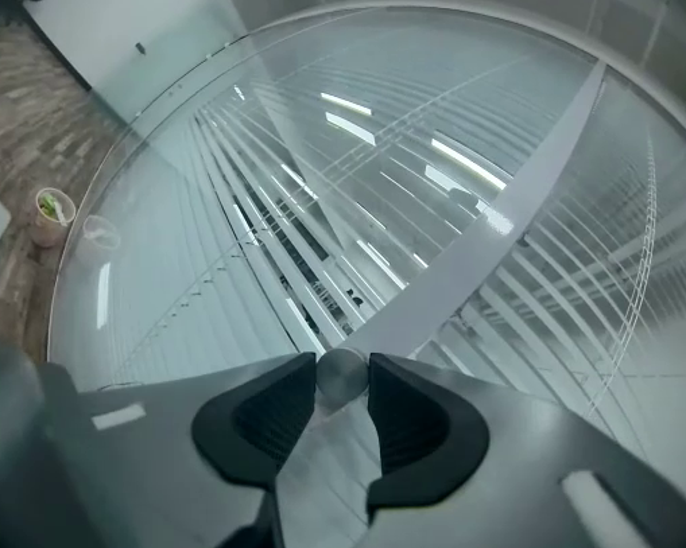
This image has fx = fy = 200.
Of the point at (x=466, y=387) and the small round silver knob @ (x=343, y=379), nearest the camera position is the point at (x=466, y=387).
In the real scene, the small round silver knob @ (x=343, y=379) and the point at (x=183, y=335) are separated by twenty centimetres, point to point.
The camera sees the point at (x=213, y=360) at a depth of eighteen centimetres.
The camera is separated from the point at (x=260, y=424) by seven centimetres.
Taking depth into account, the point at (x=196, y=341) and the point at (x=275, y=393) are eighteen centimetres apart.
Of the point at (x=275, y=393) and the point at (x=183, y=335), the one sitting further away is the point at (x=183, y=335).
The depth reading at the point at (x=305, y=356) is ten centimetres.
